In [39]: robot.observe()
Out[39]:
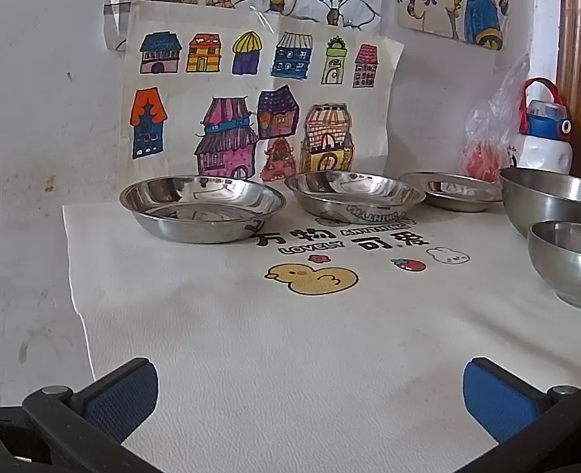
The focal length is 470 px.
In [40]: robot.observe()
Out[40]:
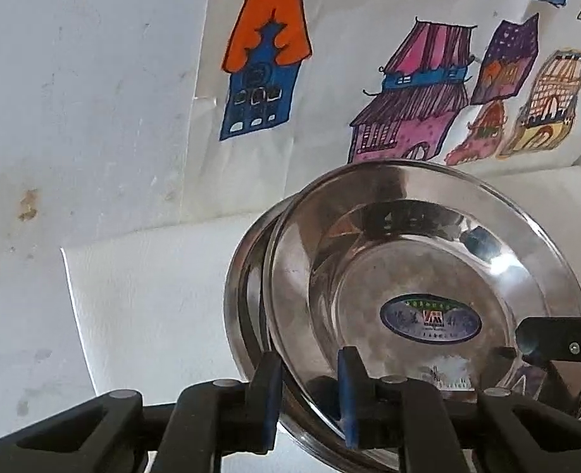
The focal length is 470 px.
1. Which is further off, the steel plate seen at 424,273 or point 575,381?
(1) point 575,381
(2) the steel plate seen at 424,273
2
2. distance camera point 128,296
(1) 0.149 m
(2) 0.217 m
2
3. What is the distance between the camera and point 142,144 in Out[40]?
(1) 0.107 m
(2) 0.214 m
2
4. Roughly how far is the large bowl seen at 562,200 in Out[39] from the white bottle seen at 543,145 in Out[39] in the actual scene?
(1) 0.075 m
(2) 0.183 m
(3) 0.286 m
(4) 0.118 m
3
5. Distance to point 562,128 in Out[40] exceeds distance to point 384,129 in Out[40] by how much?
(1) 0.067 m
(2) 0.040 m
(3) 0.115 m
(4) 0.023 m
1
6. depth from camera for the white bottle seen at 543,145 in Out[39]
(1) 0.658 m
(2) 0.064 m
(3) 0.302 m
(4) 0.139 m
1
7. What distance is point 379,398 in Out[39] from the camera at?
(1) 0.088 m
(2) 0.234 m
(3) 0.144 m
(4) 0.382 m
2
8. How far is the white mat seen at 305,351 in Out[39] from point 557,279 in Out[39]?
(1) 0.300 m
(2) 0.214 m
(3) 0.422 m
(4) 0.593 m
2
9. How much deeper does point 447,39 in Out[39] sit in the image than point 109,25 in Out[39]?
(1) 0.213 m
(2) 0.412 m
1
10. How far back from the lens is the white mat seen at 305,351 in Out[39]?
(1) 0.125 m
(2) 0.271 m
2
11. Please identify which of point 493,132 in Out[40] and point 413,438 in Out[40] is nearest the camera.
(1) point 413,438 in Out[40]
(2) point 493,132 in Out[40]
1
